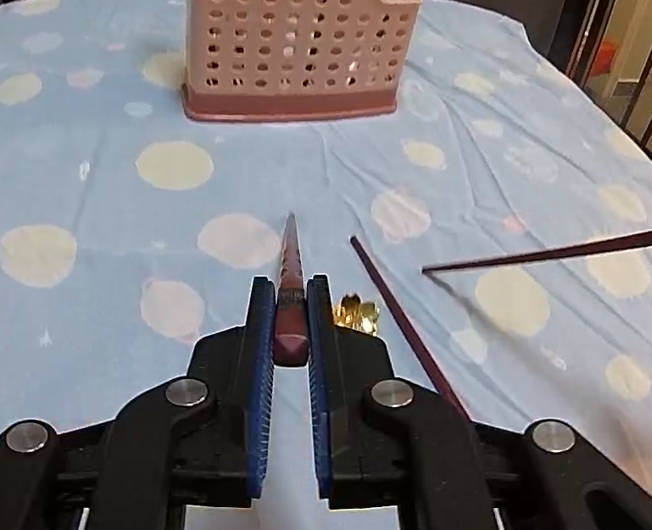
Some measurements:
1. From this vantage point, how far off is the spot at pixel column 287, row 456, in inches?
That's 9.1 in.
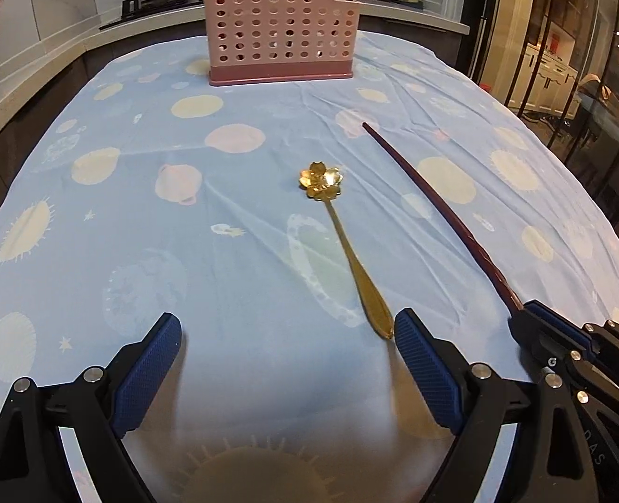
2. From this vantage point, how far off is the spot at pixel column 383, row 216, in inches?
That's 7.0 in.
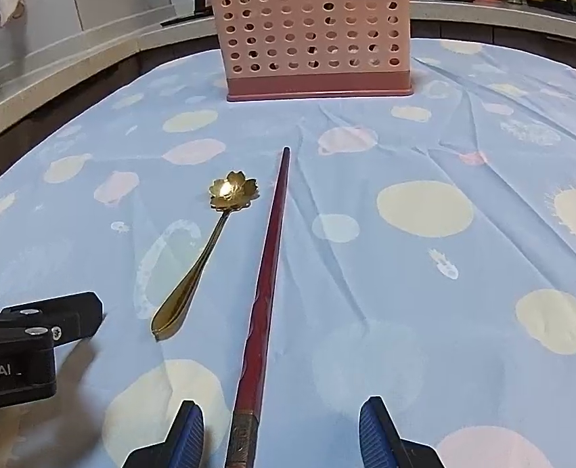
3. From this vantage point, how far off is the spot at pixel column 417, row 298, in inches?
That's 6.3 in.
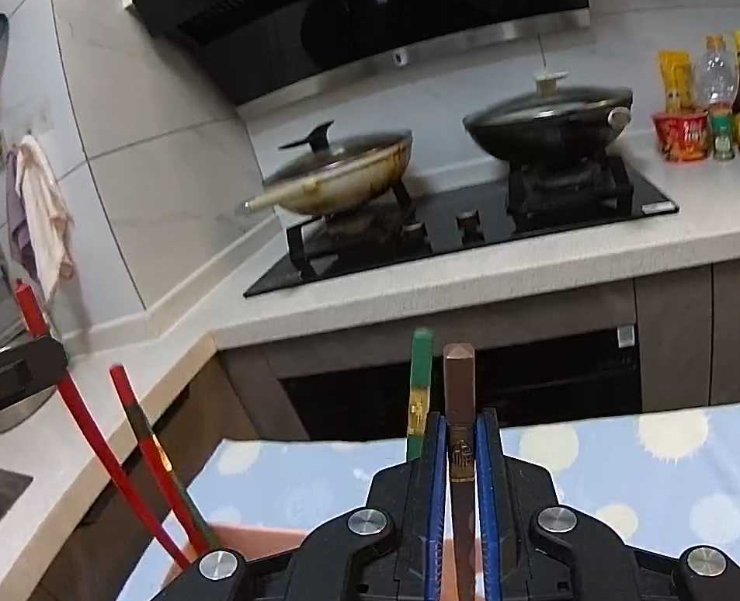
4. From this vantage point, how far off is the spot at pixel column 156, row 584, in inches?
That's 14.8 in.
